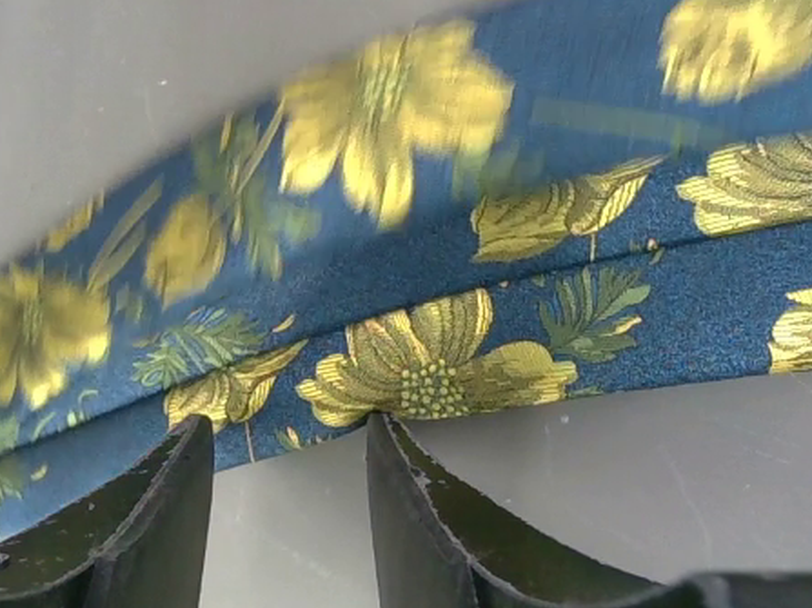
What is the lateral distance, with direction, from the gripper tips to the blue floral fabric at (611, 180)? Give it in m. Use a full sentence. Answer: The side offset from the fingertips to the blue floral fabric at (611, 180) works out to 0.056 m right.
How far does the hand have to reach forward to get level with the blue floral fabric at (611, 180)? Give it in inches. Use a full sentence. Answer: Projected onto the approach axis, the distance from the fingertips to the blue floral fabric at (611, 180) comes to 0.7 in.
